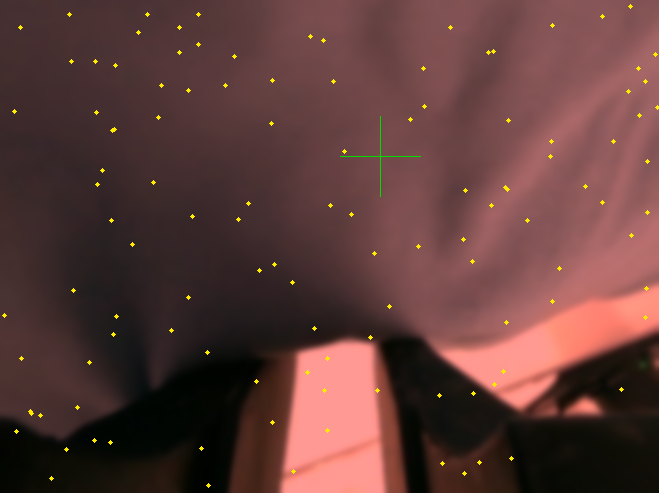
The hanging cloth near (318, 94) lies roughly 6.9 cm from the fingertips.
